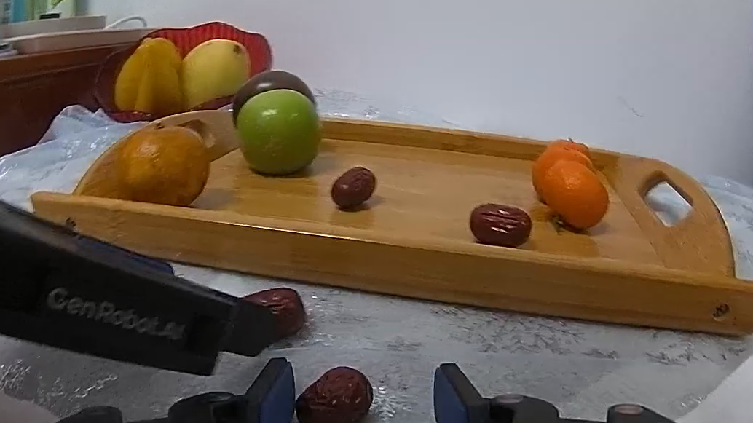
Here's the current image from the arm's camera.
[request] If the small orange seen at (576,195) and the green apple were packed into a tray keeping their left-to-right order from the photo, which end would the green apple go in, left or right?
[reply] left
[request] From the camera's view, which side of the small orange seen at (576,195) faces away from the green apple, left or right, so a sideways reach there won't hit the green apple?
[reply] right
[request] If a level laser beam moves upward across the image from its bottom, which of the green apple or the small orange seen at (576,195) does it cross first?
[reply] the small orange
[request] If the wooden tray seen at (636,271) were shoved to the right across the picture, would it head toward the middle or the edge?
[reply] the edge
